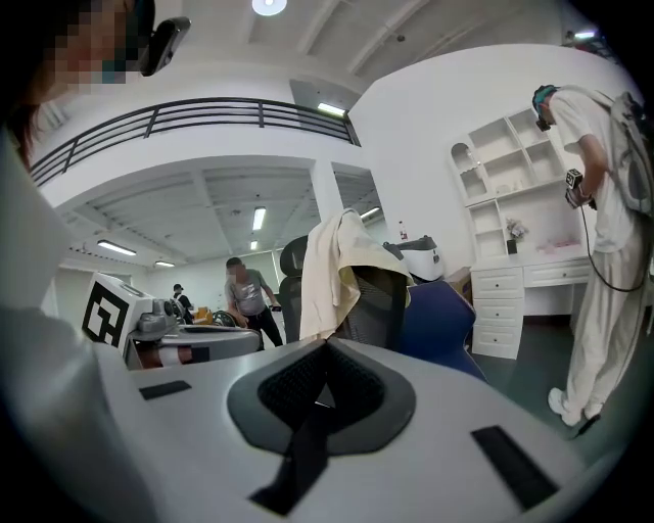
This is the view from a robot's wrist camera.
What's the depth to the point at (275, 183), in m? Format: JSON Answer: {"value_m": 2.45}
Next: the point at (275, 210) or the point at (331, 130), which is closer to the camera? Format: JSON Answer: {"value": "point at (331, 130)"}
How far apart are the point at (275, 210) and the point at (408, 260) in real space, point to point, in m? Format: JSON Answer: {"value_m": 3.23}
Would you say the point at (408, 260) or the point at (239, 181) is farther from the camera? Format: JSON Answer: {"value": "point at (239, 181)"}
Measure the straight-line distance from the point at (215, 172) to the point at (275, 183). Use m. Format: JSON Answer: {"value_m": 1.02}
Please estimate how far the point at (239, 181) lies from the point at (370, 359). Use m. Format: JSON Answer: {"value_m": 2.77}
